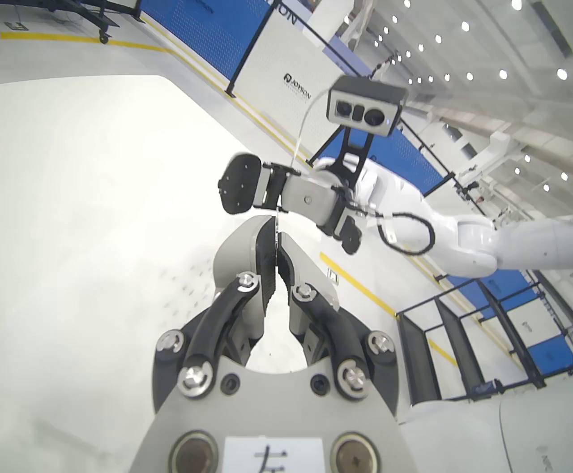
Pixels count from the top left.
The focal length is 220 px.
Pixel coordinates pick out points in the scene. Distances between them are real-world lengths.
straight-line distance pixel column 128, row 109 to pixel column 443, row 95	27.1 feet.
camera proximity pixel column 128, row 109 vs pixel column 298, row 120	Pixel column 128, row 109.
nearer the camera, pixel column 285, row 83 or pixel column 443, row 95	Pixel column 285, row 83.
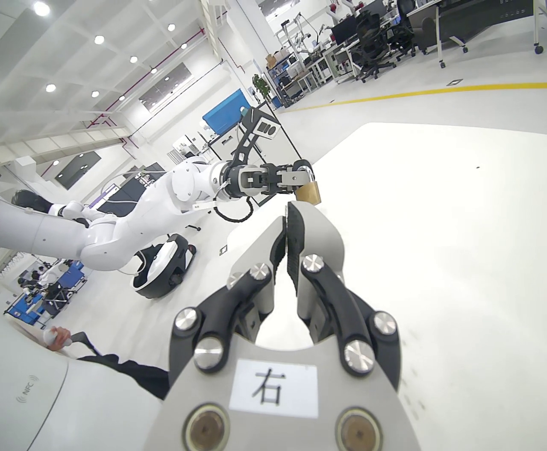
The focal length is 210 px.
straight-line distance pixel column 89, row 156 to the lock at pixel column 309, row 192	24.1 feet.
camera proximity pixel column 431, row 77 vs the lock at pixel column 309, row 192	The lock at pixel column 309, row 192.
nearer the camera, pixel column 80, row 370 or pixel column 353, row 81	Pixel column 80, row 370.
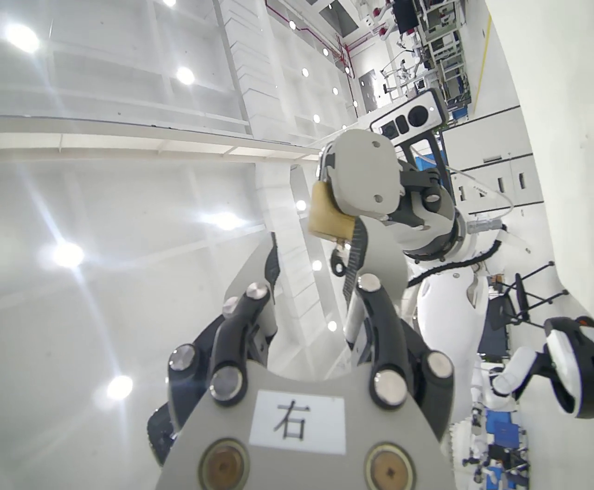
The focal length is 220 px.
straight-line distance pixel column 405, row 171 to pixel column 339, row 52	24.9 feet.
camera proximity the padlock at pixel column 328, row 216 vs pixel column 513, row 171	The padlock at pixel column 328, row 216.
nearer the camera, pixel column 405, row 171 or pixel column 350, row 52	Pixel column 405, row 171.
